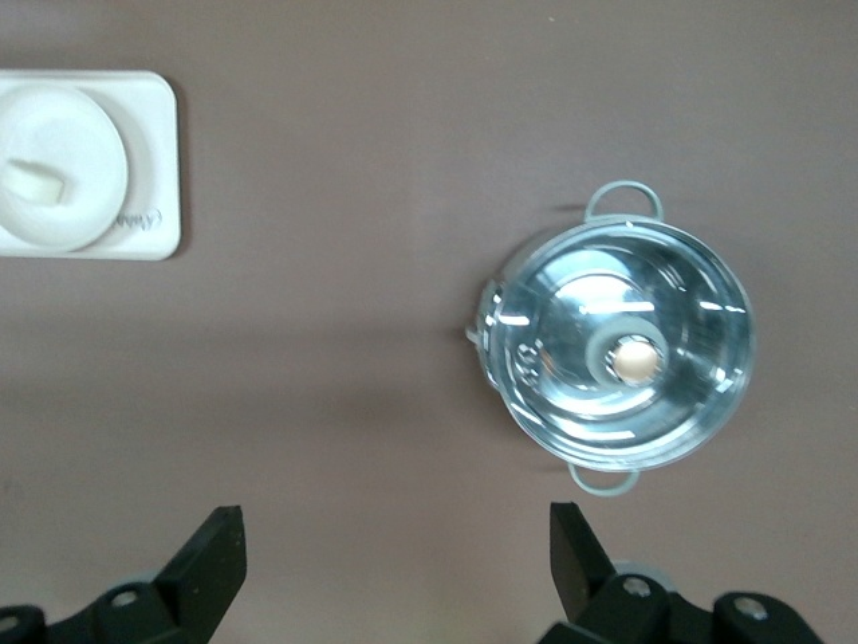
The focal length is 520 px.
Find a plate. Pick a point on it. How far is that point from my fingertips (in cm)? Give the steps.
Where the fingertips would meet: at (398, 513), depth ~ 16.4 cm
Plate: at (63, 161), depth ~ 63.6 cm
Forward = object depth - fingertip depth = 63.6 - 16.4 = 47.2 cm
Right of the fingertips ~ -44.6 cm
Down from the fingertips ~ -26.1 cm
Distance = sqrt(forward**2 + right**2 + down**2) = sqrt(47.2**2 + (-44.6)**2 + (-26.1)**2) = 70.0 cm
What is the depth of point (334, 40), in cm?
59.3
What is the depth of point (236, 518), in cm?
14.4
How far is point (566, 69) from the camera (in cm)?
57.6
